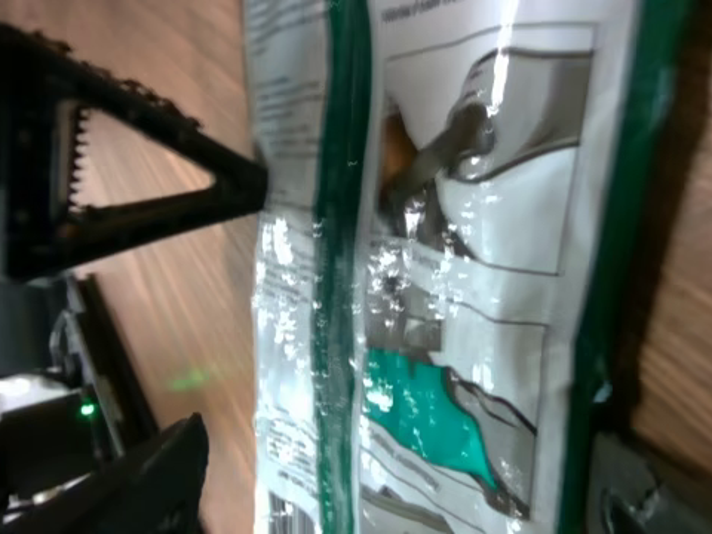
> Tell me the distance from the camera to the spot at pixel (479,235). A rough figure will do.
Approx. 9 cm.
> Report the depth value at the spot at pixel (120,496). A rough figure will do.
Approx. 7 cm.
> the spot at pixel (346,353) vs the spot at pixel (466,310), which is further away
The spot at pixel (346,353).
> Is the distance from the camera to the spot at pixel (681,417) smaller than the distance from the camera to the spot at pixel (278,39)? Return a boolean.
True
> From this vantage point, how far off is the spot at pixel (122,224)? A rough figure will do.
Approx. 15 cm.
